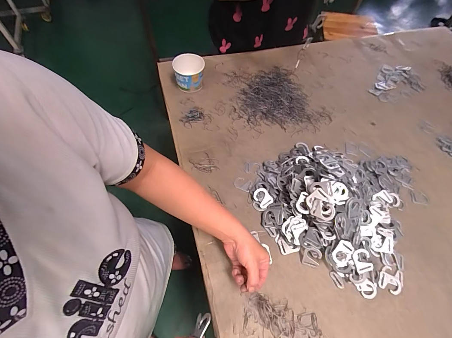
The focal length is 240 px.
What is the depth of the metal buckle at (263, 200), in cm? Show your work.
Edge pixels: (254, 191), (266, 207)
Physical size ≈ 4.9 cm
Size in the image = √((266 − 254)² + (207 − 191)²) = 20 px
Depth = focal length × physical size ÷ size in the image = 240 × 4.9 ÷ 20 = 58.8 cm
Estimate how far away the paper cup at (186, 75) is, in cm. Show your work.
Edge pixels: (188, 53), (188, 92)
Physical size ≈ 11.9 cm
Size in the image = 92 − 53 = 39 px
Depth = focal length × physical size ÷ size in the image = 240 × 11.9 ÷ 39 = 73.2 cm
